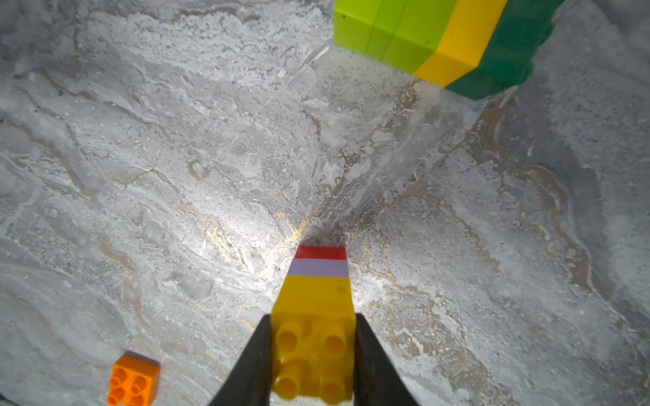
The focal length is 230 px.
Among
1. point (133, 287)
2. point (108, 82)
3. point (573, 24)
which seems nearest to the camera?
point (573, 24)

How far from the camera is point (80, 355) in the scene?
17.5 centimetres

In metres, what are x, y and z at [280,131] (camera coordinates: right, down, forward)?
(-0.021, -0.037, 0.135)

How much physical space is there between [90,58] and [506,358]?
31.4 cm

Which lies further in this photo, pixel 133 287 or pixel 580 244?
pixel 133 287

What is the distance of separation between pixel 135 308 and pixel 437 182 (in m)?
0.22

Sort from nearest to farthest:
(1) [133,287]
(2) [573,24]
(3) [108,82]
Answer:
(2) [573,24] < (3) [108,82] < (1) [133,287]

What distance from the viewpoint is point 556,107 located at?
123 mm

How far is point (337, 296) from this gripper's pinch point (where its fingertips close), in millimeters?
14

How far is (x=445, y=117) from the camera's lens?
0.418ft

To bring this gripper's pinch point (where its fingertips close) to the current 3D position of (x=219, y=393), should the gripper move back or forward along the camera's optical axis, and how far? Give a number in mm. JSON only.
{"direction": "back", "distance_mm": 36}

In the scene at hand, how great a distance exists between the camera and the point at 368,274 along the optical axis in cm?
14.6

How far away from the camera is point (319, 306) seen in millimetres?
89

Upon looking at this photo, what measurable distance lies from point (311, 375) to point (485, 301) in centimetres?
12.5

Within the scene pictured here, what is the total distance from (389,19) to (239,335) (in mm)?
193

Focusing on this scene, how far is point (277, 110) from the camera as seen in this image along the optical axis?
0.436 feet

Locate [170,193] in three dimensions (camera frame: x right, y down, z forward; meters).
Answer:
(-0.093, -0.003, 0.146)

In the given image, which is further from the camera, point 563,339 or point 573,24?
point 563,339

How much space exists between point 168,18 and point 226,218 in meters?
0.11

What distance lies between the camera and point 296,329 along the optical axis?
83 millimetres

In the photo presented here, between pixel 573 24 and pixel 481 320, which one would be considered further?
pixel 481 320

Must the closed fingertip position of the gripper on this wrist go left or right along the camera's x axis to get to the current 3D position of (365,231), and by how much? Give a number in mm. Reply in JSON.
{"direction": "right", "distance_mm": 31}

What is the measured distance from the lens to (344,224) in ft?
0.47

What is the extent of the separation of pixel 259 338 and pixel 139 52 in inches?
6.27

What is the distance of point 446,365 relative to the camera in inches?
6.05

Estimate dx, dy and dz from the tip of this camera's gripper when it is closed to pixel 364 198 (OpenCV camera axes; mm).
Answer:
(29, -51, 43)

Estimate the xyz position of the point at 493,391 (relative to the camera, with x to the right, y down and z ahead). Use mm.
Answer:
(122, 123, 154)
